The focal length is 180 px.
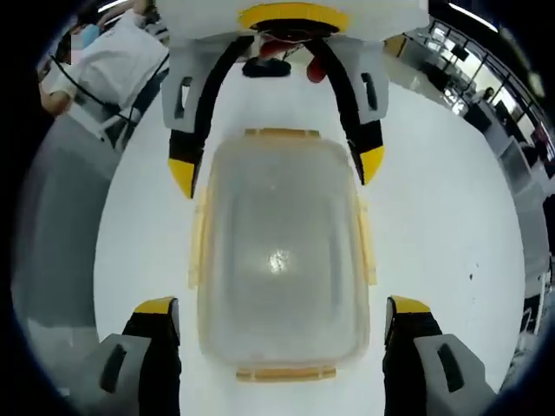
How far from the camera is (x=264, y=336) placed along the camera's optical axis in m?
0.147

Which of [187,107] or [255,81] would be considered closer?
[187,107]

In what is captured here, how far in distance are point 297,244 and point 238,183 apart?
0.090 m

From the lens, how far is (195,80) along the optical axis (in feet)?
0.225

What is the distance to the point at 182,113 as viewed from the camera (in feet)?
0.281

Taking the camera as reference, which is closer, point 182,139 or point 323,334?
point 182,139

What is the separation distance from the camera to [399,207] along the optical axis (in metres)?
0.203

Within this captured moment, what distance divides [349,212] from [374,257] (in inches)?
2.27

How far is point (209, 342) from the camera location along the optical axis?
141mm

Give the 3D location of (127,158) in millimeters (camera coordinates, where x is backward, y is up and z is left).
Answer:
(-221, 94, 258)

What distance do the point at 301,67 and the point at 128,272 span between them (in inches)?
19.64

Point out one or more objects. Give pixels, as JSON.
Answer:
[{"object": "clear plastic container", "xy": [278, 251]}, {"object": "white table", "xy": [451, 199]}, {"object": "white shirt", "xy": [104, 61]}]

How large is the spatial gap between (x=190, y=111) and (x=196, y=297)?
16.6 centimetres

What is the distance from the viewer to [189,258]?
0.173 metres

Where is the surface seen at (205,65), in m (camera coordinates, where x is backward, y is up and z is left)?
(-0.063, 0.073, 0.037)

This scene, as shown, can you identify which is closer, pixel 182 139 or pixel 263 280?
pixel 182 139

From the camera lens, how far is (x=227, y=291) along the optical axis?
16.2 cm

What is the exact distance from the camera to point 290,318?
0.508 feet
